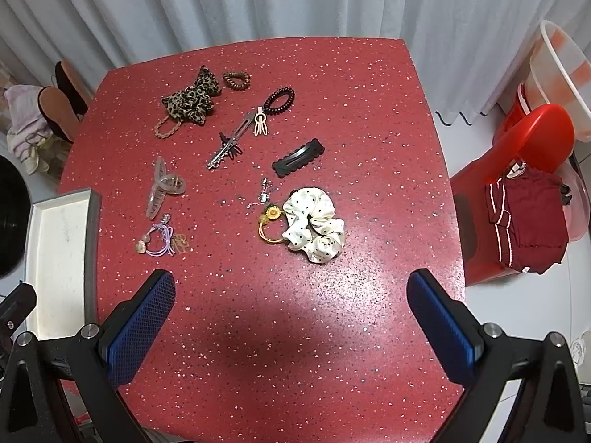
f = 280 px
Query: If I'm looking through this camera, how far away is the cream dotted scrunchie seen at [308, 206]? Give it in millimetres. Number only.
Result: 343
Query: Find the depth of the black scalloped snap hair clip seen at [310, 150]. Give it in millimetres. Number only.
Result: 405
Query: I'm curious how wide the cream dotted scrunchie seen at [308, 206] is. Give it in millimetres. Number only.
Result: 71
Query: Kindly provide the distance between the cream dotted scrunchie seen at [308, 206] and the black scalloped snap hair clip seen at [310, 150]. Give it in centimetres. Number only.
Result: 10.2
